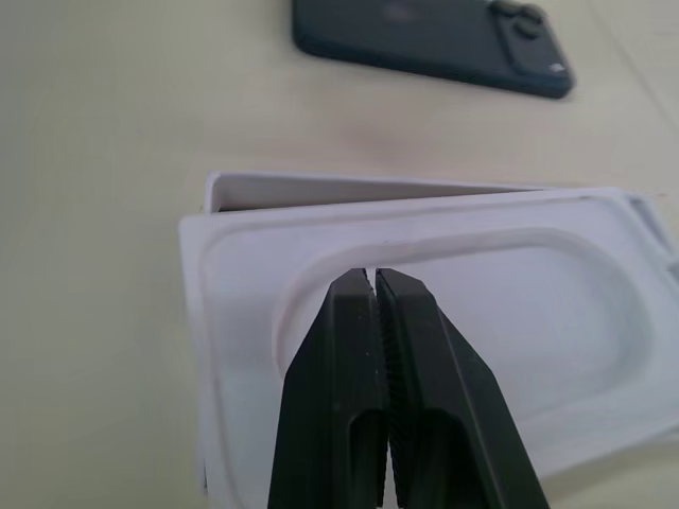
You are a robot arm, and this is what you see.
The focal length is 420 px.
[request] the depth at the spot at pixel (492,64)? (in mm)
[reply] 229 millimeters
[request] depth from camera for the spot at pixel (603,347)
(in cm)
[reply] 14 centimeters
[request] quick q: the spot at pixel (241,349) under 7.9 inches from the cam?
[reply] yes
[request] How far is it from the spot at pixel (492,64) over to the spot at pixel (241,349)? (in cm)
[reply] 21 centimeters
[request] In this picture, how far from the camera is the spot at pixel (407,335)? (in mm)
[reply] 68 millimeters
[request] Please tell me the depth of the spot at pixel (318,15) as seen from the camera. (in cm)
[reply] 21 centimeters
